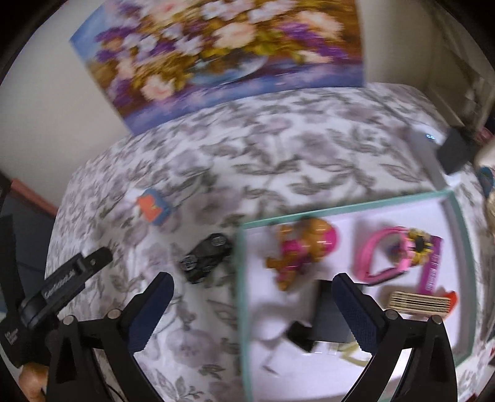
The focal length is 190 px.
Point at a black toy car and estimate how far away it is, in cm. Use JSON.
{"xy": [206, 258], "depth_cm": 20.7}
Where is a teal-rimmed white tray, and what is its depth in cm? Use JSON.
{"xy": [239, 278], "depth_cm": 18.5}
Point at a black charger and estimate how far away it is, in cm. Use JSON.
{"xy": [329, 312], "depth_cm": 12.4}
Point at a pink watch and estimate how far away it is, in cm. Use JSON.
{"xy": [382, 256], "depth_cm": 17.3}
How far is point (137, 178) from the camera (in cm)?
34.2
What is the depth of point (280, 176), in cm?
24.7
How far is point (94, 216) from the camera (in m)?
0.352
